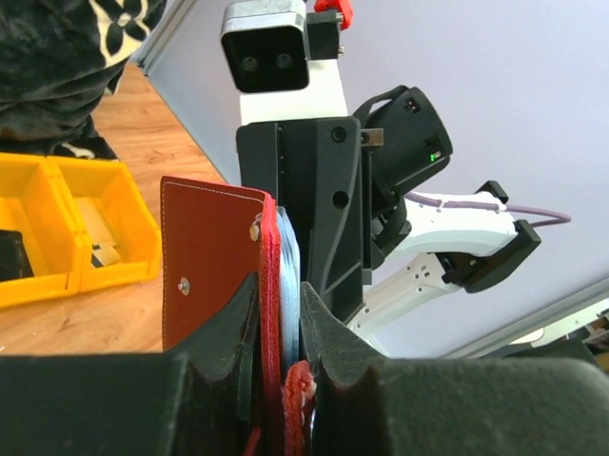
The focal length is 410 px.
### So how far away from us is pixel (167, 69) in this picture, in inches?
40.2

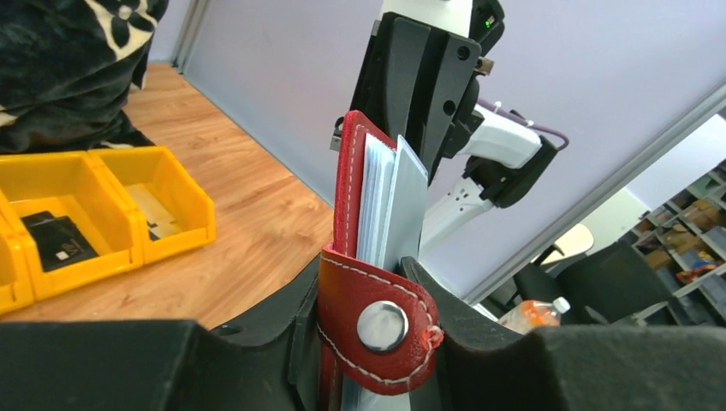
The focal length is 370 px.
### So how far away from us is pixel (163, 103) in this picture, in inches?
32.4

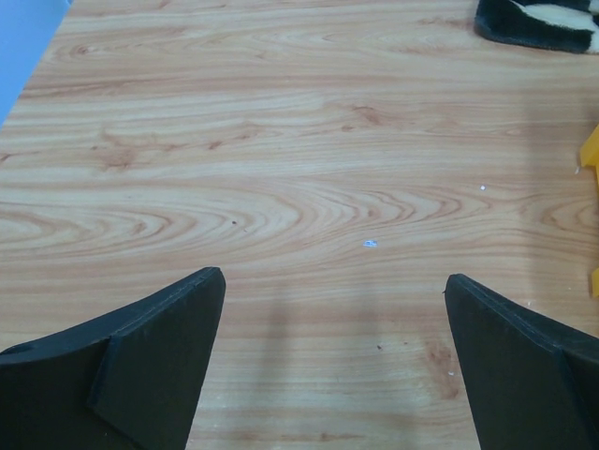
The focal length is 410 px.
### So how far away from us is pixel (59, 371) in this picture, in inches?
2.8

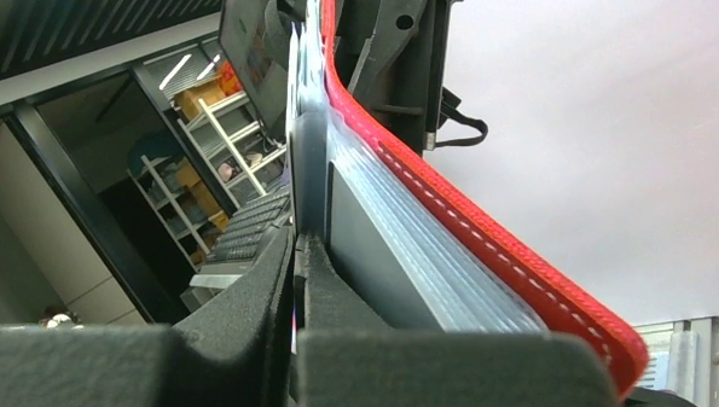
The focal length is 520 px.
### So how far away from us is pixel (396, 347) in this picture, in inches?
1.3

